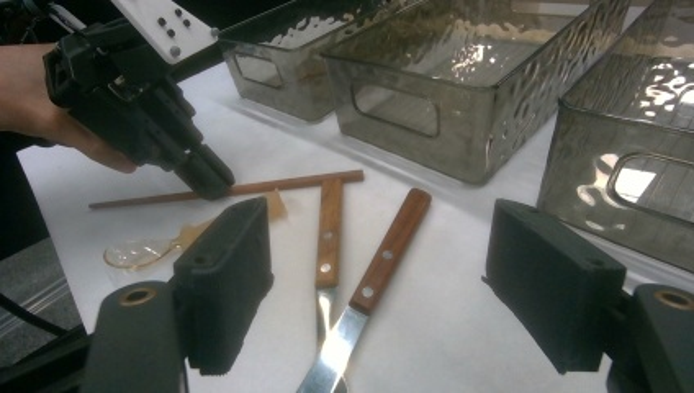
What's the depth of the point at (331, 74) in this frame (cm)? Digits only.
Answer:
29.7
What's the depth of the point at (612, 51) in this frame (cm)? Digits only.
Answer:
21.4
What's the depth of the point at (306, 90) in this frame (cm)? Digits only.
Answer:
34.0
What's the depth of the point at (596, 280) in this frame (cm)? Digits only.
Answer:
6.8
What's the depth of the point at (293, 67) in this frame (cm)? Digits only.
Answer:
32.7
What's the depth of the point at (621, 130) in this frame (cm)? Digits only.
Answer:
16.2
